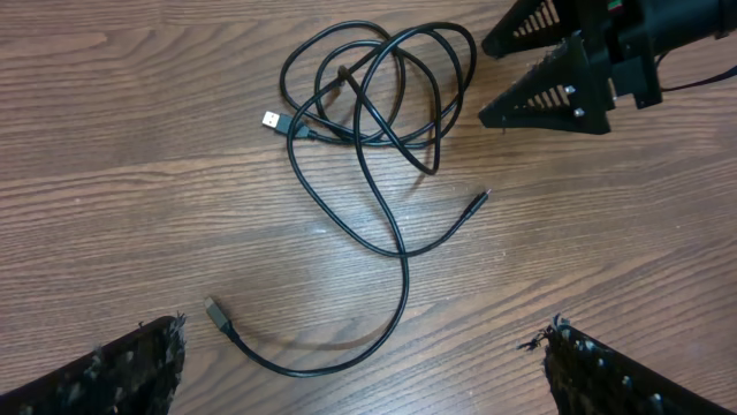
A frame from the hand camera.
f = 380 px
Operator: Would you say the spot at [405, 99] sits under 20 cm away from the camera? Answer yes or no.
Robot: no
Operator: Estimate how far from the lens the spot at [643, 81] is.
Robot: 21.1 cm
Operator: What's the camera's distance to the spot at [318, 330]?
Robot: 31.4 cm
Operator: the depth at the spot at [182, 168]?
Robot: 31.7 cm
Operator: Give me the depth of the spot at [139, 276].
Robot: 29.9 cm
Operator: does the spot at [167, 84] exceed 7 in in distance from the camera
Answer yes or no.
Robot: yes
